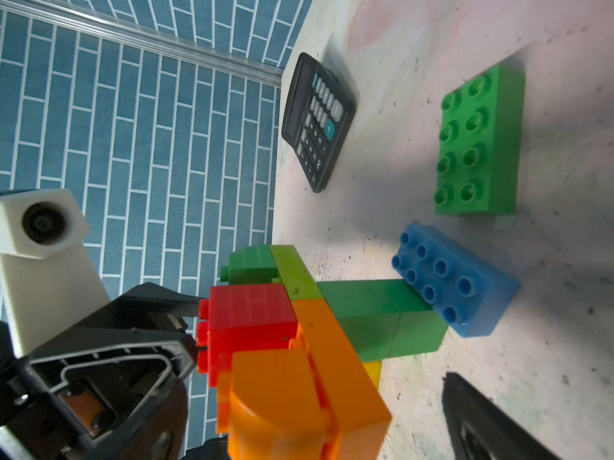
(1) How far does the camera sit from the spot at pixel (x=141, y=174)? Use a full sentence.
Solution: The distance between the lens and the spot at pixel (x=141, y=174) is 646 mm.
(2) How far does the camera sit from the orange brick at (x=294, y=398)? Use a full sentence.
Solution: The distance between the lens and the orange brick at (x=294, y=398) is 82 mm.
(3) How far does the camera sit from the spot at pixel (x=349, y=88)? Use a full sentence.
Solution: The distance between the lens and the spot at pixel (x=349, y=88) is 312 mm.
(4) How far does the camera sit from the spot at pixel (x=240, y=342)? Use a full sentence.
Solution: The distance between the lens and the spot at pixel (x=240, y=342) is 109 mm.
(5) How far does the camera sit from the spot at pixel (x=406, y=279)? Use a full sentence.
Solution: The distance between the lens and the spot at pixel (x=406, y=279) is 160 mm.
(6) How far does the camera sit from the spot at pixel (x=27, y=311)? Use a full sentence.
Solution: The distance between the lens and the spot at pixel (x=27, y=311) is 136 mm.
